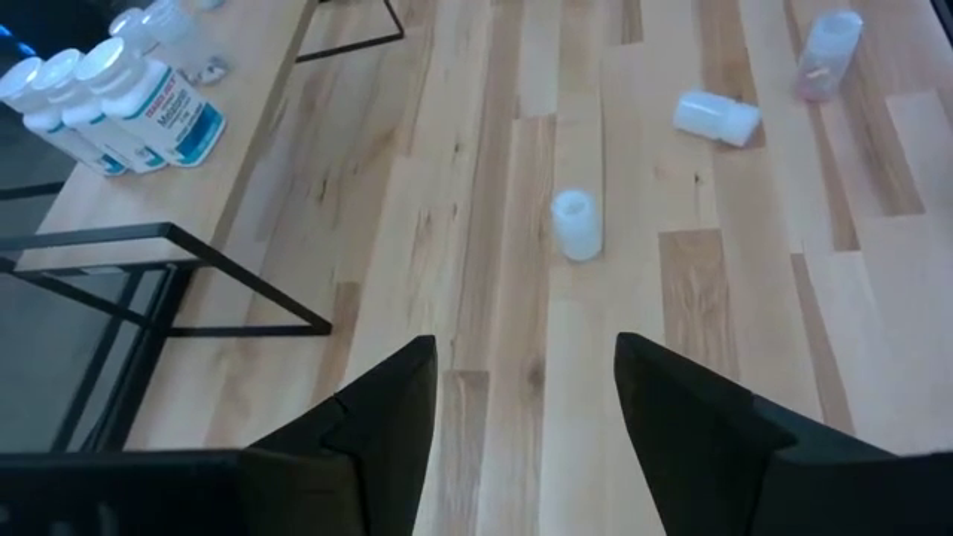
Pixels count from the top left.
If the camera image is displayed rotated a half-turn, which side, left or right, would the translucent bottle at (825, 58) be on relative to the white bottle at (154, 104)?
a. left b. right
-> a
To avoid crossing, the arm entering from the image's right edge should take which object, the translucent bottle at (825, 58) or the white bottle at (154, 104)?
a. the translucent bottle b. the white bottle
-> a
